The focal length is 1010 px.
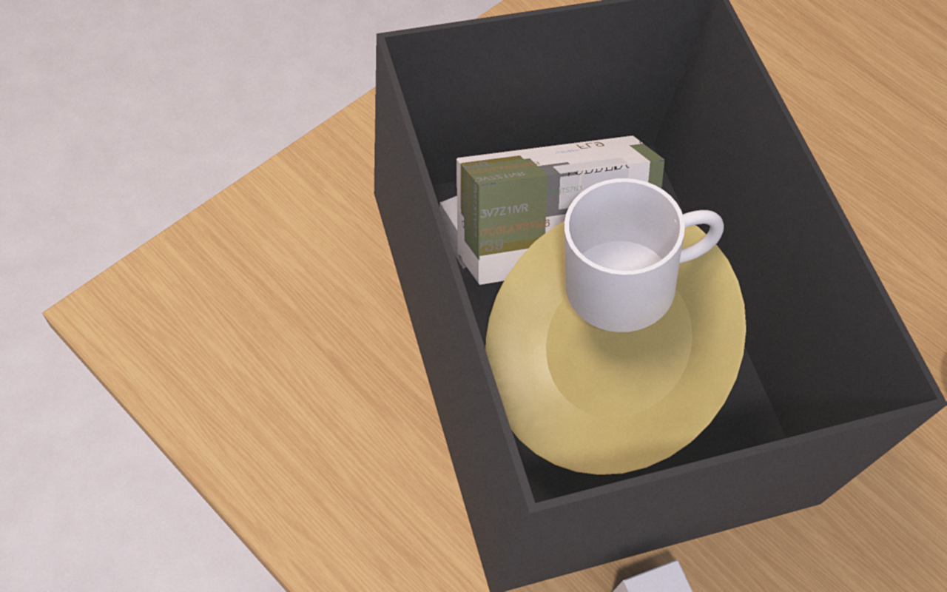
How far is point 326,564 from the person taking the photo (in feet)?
2.665

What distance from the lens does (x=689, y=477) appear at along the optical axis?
65.8cm

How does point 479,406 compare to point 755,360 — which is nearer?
point 479,406

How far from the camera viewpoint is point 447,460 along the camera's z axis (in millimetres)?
865

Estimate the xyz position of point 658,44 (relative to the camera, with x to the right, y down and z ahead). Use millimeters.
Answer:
(165, -224, 906)

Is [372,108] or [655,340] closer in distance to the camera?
[655,340]

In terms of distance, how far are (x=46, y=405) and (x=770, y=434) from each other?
1302mm

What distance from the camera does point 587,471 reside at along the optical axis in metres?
0.787

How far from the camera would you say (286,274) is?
3.076ft

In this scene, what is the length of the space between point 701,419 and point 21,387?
137.5 centimetres

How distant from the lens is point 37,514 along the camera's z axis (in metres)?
1.646

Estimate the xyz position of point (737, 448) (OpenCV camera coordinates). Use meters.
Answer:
(0.232, 0.134, 0.892)

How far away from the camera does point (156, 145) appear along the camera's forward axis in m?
2.021

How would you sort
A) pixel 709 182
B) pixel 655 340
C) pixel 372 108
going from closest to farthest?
pixel 655 340, pixel 709 182, pixel 372 108

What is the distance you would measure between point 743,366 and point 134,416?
542 millimetres

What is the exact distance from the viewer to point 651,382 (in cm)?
80.2

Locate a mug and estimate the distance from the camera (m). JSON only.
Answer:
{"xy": [628, 242], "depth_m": 0.821}

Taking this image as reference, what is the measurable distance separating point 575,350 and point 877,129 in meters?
0.487
